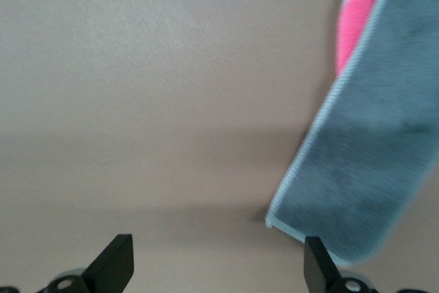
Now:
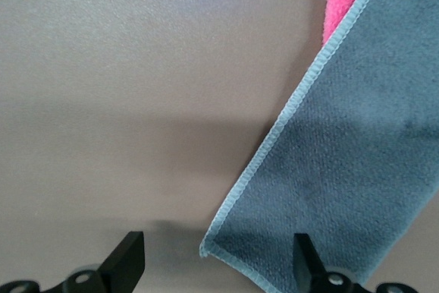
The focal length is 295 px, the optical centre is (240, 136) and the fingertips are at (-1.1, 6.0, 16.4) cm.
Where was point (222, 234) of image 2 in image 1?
[279, 211]
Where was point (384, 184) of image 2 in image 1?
[392, 168]
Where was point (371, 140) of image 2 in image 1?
[378, 138]
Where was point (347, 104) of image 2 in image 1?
[359, 115]
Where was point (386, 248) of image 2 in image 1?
[398, 213]
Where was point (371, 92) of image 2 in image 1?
[375, 105]
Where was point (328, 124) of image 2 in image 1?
[347, 130]
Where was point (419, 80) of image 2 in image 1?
[409, 93]
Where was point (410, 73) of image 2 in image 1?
[401, 89]
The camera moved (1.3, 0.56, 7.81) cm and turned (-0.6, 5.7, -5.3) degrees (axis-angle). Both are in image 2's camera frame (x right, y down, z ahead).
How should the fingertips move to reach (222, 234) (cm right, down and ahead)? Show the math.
In image 1: (279, 211)
Lens distortion: small
Corrected for the turn = (279, 211) rotated by (0.6, -5.7, 5.3) degrees = (243, 209)
Shift in y = 209 - 234 = -25 px
Pixels from centre = 209 - 136 = 73 px
Depth = (focal length * move down - pixels from centre * move ahead) / shift = (295 * 0.56 - 73 * 7.81) / (-25) = (165.2 - 570.13) / (-25) = -404.93 / (-25) = 16.2 cm
Right of the camera = (x - centre x) * depth / focal length = (222 - 240) * 16.2 / 295 = -1.0 cm
Down from the camera = (y - centre y) * depth / focal length = (234 - 136) * 16.2 / 295 = 5.4 cm
From the fingertips = (right, down, depth) - fingertips = (-1.0, 5.4, 16.2) - (-1.1, 6.0, 16.4) = (0.1, -0.6, -0.2) cm
If I closed now, would that point be between the fingertips? yes
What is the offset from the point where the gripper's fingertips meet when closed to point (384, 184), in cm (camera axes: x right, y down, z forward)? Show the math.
In image 1: (392, 168)
Lens distortion: small
Corrected for the turn = (392, 168) rotated by (0.6, -5.7, 5.3) degrees = (353, 176)
Shift in x = 353 - 384 = -31 px
Pixels from centre = 353 - 240 = 113 px
Depth = (focal length * move right - pixels from centre * move ahead) / shift = (295 * 1.3 - 113 * 7.81) / (-31) = (383.5 - 882.53) / (-31) = -499.03 / (-31) = 16.1 cm
Right of the camera = (x - centre x) * depth / focal length = (384 - 240) * 16.1 / 295 = 7.9 cm
Down from the camera = (y - centre y) * depth / focal length = (184 - 136) * 16.1 / 295 = 2.6 cm
From the fingertips = (right, down, depth) - fingertips = (7.9, 2.6, 16.1) - (-1.1, 6.0, 16.4) = (9.0, -3.4, -0.3) cm
If I closed now, would that point be between the fingertips? no
